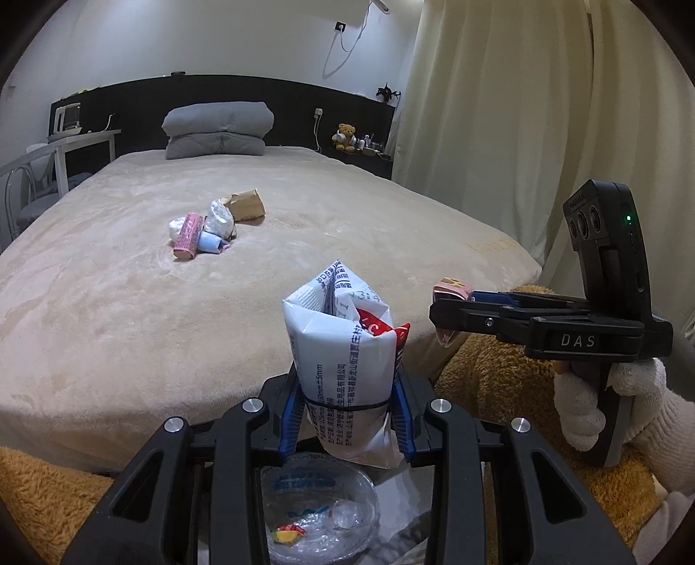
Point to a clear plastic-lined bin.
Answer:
(319,517)

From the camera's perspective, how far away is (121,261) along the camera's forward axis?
0.907 feet

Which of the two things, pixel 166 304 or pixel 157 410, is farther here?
pixel 166 304

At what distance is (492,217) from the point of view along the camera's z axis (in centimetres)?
131.0

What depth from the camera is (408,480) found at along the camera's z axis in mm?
545

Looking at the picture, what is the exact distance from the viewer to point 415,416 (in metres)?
0.075

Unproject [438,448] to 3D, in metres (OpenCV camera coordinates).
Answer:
(0.024, 0.043, 0.061)

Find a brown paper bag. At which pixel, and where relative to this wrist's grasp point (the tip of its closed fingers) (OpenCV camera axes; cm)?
(246, 203), offset (-19.0, -19.5, 32.4)

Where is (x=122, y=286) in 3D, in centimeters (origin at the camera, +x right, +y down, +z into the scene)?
(-27.4, -0.5, 23.9)

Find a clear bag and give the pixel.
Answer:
(220,217)

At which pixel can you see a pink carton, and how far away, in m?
(188,235), 0.319 m

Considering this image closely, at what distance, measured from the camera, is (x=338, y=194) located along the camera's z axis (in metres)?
0.754

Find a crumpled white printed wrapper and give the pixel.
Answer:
(343,361)

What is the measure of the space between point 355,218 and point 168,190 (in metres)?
0.516

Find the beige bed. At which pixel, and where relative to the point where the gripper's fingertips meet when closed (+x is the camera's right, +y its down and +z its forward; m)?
[130,304], offset (-0.244, -0.019, 0.097)

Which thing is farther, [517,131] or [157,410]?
[517,131]

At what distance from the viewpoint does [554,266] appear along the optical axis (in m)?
1.143

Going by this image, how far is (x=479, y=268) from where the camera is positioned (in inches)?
20.54

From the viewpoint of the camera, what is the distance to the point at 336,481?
47.0 cm

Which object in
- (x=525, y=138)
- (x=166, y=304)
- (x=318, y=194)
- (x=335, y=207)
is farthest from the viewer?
(x=525, y=138)

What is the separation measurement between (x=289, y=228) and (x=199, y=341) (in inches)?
11.28

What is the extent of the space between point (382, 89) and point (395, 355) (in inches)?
107.84

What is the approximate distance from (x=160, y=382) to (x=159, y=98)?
204.6cm
